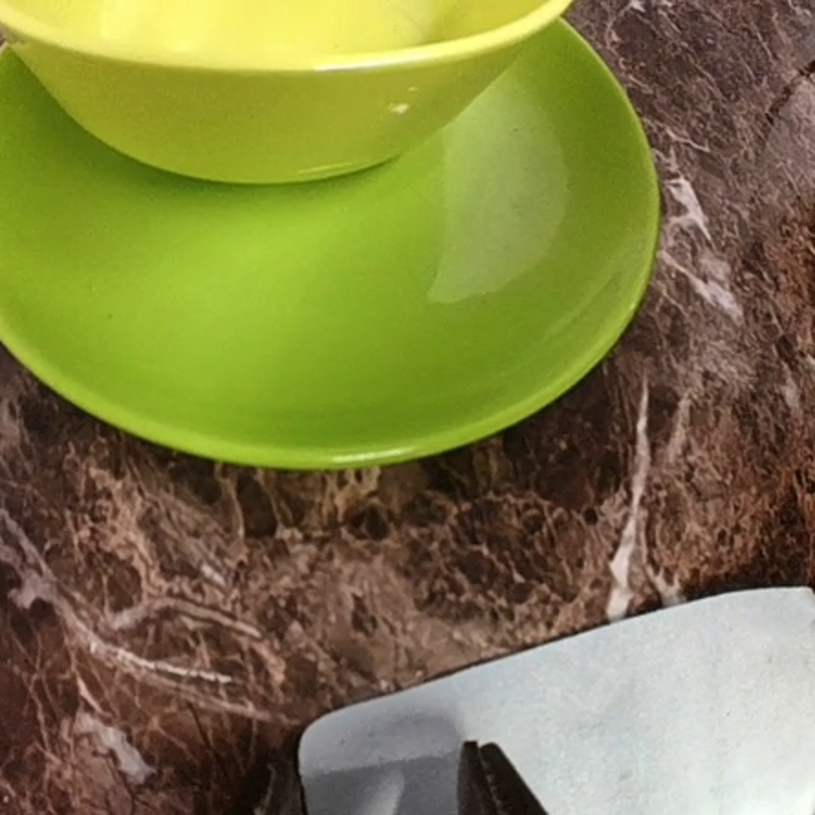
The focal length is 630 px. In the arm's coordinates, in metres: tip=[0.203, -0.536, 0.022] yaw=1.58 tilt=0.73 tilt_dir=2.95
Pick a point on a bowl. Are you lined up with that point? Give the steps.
Bowl: at (246, 90)
Spot straight below the gripper: (377, 767)
Error right in the image ≈ -0.024 m
Error up in the image ≈ 0.088 m
Image right, in the arm's axes = (cos(yaw), sin(yaw)) = (cos(1.58), sin(1.58)) = (-0.009, 1.000)
Image up, in the arm's axes = (-sin(yaw), cos(yaw)) = (-1.000, -0.009)
Move = error right × image right + error up × image up = -0.024 × (-0.009, 1.000) + 0.088 × (-1.000, -0.009) = (-0.088, -0.025) m
Goal = tip + move = (0.203, -0.536) + (-0.088, -0.025) = (0.115, -0.561) m
Distance to move = √((-0.088)² + (-0.025)²) = 0.091 m
Lined up (within 0.02 m)? 0.091 ≥ 0.02, so no
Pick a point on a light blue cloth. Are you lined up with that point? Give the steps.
Light blue cloth: at (689, 738)
Spot straight below the gripper: (377, 767)
Error right in the image ≈ 0.063 m
Error up in the image ≈ -0.003 m
Image right, in the arm's axes = (cos(yaw), sin(yaw)) = (cos(1.58), sin(1.58)) = (-0.009, 1.000)
Image up, in the arm's axes = (-sin(yaw), cos(yaw)) = (-1.000, -0.009)
Move = error right × image right + error up × image up = 0.063 × (-0.009, 1.000) + (-0.003) × (-1.000, -0.009) = (0.002, 0.063) m
Goal = tip + move = (0.203, -0.536) + (0.002, 0.063) = (0.205, -0.473) m
Distance to move = √(0.002² + 0.063²) = 0.063 m
Lined up (within 0.02 m)? 0.063 ≥ 0.02, so no
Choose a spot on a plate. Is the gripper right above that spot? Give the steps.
Plate: at (385, 314)
Spot straight below the gripper: (377, 767)
Error right in the image ≈ 0.002 m
Error up in the image ≈ 0.081 m
Image right, in the arm's axes = (cos(yaw), sin(yaw)) = (cos(1.58), sin(1.58)) = (-0.009, 1.000)
Image up, in the arm's axes = (-sin(yaw), cos(yaw)) = (-1.000, -0.009)
Move = error right × image right + error up × image up = 0.002 × (-0.009, 1.000) + 0.081 × (-1.000, -0.009) = (-0.081, 0.001) m
Goal = tip + move = (0.203, -0.536) + (-0.081, 0.001) = (0.122, -0.535) m
Distance to move = √((-0.081)² + 0.001²) = 0.081 m
Lined up (within 0.02 m)? 0.081 ≥ 0.02, so no
